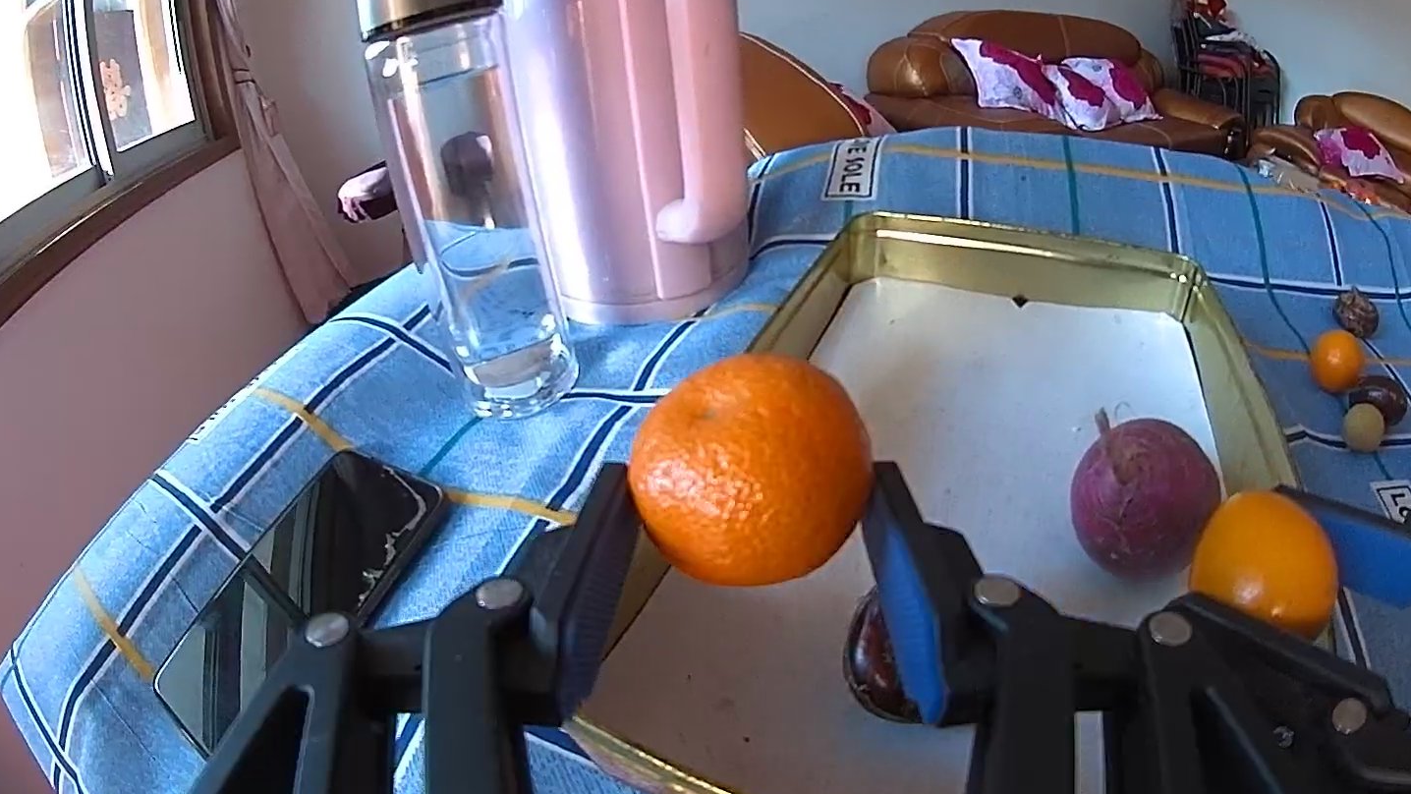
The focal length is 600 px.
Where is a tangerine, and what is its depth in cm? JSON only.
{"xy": [750, 468], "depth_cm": 9.8}
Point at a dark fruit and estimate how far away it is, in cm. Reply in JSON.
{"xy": [868, 657], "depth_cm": 13.0}
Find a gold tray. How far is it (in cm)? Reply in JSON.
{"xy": [1012, 245], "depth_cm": 29.8}
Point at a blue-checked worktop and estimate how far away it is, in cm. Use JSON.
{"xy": [1061, 166], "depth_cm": 37.1}
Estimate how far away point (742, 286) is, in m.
0.358
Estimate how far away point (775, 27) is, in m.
2.332
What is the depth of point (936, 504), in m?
0.200
